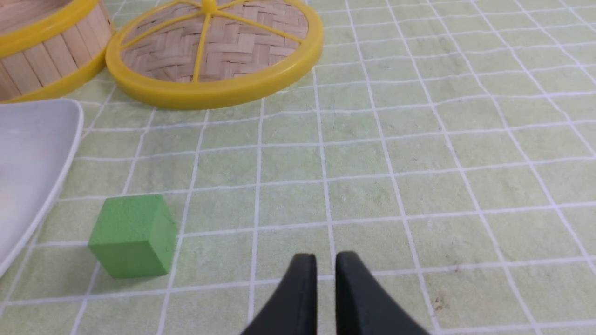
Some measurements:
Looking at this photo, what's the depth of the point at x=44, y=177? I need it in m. 0.314 m
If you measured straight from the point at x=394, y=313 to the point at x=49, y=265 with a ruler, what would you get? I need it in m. 0.255 m
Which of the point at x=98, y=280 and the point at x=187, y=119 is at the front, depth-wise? the point at x=98, y=280
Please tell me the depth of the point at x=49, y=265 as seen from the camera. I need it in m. 0.264 m
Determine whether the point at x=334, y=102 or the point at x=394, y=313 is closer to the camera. the point at x=394, y=313
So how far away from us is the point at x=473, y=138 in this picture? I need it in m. 0.326 m
